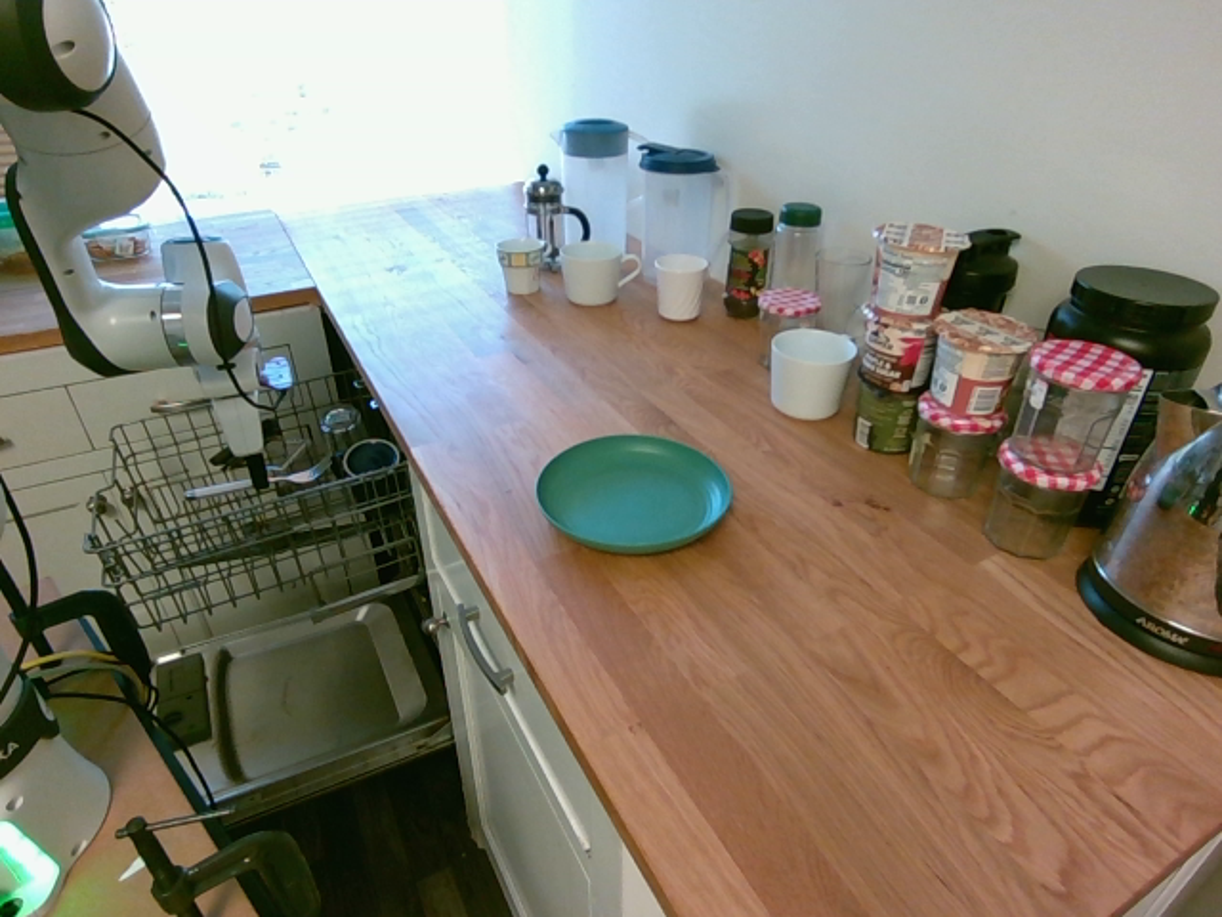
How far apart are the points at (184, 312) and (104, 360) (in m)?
0.103
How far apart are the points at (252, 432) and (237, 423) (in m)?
0.021
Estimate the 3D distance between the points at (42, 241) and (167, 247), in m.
0.172
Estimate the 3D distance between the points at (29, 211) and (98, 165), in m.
0.103
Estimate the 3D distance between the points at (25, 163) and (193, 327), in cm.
21.5
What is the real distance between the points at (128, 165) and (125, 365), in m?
0.267
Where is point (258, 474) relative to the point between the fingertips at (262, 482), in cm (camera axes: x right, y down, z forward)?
0.4, -1.2, -2.0
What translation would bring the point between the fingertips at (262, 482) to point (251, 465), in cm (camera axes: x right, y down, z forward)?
0.0, -2.5, -3.4
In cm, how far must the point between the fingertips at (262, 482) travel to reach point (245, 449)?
14.7
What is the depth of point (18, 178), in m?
0.658
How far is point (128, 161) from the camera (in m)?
0.638
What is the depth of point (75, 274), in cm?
74.1
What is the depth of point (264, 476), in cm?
105.0
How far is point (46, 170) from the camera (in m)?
0.624
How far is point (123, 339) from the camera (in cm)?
80.0
